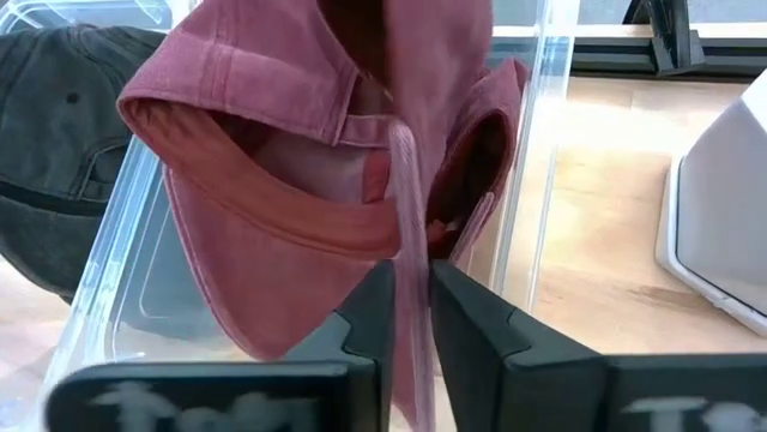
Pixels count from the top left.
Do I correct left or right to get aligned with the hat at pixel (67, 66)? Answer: left
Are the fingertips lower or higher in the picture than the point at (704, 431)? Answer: higher
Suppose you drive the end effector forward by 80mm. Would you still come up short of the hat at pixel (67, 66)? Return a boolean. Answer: true
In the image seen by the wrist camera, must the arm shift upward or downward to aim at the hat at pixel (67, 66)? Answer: up
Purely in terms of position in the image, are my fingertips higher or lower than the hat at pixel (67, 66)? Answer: lower
